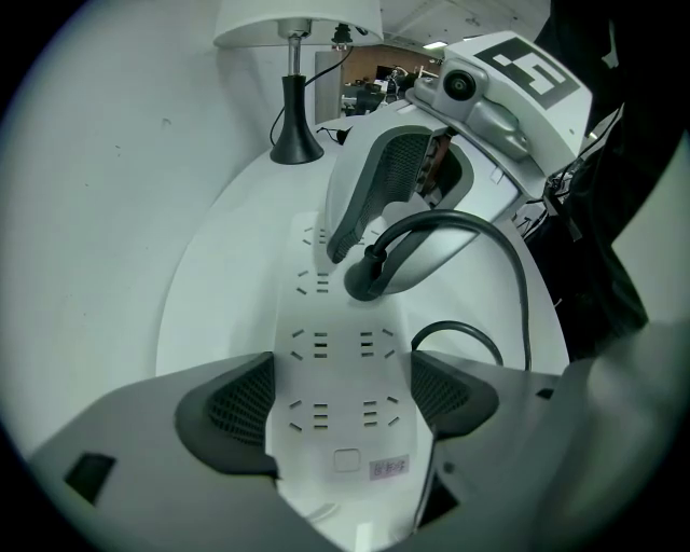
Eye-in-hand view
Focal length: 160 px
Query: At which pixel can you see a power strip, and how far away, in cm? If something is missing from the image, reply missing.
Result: (346, 313), 7.7 centimetres
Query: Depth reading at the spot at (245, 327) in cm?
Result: approximately 11.5 centimetres
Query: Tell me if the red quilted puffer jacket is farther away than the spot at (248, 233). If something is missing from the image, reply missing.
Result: missing
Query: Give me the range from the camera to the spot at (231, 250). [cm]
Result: approximately 14.7 centimetres
